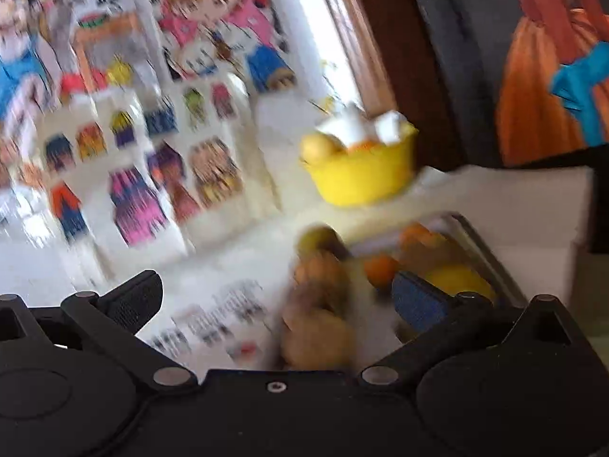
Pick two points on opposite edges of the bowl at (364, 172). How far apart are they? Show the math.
Actual size: about 17.4 cm
Edge pixels: (317, 190), (413, 154)
Size in the image = sqrt((413 - 317)^2 + (190 - 154)^2) = 103 px
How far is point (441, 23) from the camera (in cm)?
71.0
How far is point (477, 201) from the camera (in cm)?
41.5
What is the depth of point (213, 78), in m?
0.58
